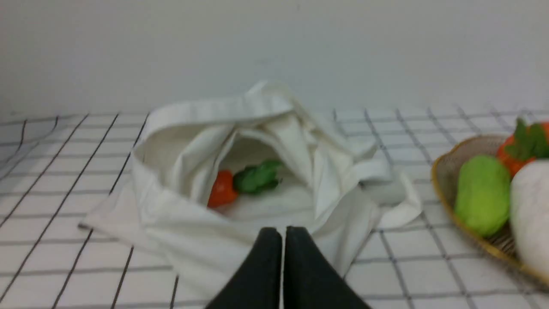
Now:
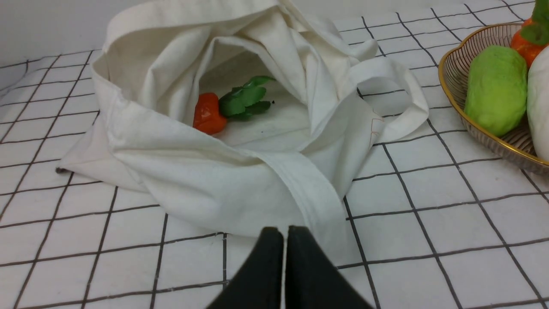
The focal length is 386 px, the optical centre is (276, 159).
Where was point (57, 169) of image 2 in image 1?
[79, 225]
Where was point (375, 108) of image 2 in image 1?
[373, 197]
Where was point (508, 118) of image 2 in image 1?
[493, 223]
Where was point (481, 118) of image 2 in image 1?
[469, 221]
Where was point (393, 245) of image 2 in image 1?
out of view
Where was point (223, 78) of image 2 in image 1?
[240, 156]
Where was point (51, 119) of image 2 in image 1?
[75, 175]
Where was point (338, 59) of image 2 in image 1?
[342, 155]
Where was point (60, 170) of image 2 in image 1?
[81, 226]
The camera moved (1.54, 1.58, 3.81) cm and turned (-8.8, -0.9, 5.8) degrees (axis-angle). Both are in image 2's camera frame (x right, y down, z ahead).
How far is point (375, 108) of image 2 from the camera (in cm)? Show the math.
Same point in image 1: (373, 197)
Lens distortion: small
Without the rotation = (373, 197) rotated by (8.8, 0.9, -5.8) degrees = (380, 127)
Disparity in y = 127 − 108 = 19 px
Pixels from centre = 127 − 159 = -32 px
Depth = (focal length × move down − pixels from centre × move ahead) / disparity = (386 × 1.58 − (-32) × 3.81) / 19 = (609.88 − (-121.92)) / 19 = 731.8 / 19 = 38.5 cm
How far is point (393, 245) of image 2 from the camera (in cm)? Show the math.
Same point in image 1: out of view, so can't triangulate
Estimated depth ≈ 27.2 cm
